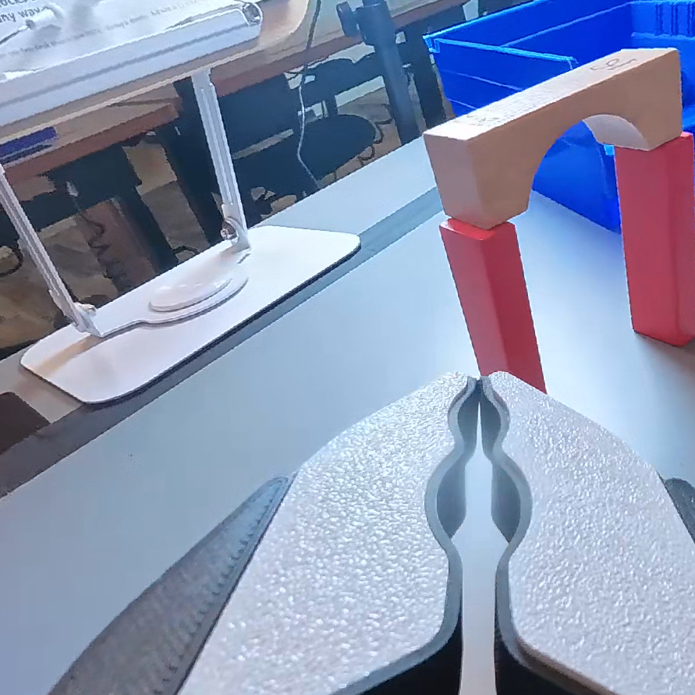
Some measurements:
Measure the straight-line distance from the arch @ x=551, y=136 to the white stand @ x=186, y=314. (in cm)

32.6 cm

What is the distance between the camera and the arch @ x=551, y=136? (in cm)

20.7 cm

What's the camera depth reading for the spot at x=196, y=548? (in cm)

8.6 cm

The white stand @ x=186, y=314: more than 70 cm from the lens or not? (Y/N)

N

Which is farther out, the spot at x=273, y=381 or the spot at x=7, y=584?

the spot at x=273, y=381

